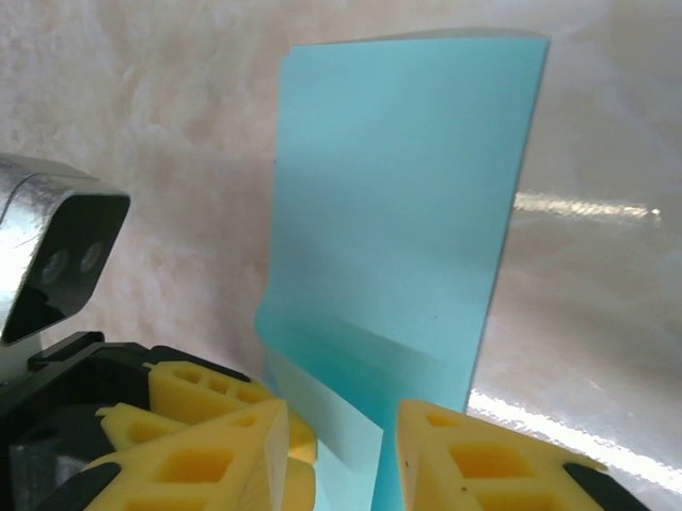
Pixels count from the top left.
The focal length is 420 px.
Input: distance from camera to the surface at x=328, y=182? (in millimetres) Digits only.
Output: 152
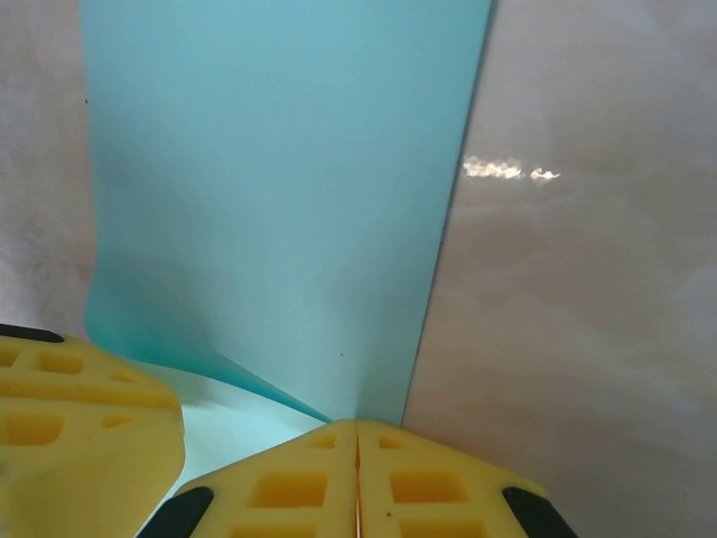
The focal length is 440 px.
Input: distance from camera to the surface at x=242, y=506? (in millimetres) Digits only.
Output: 60
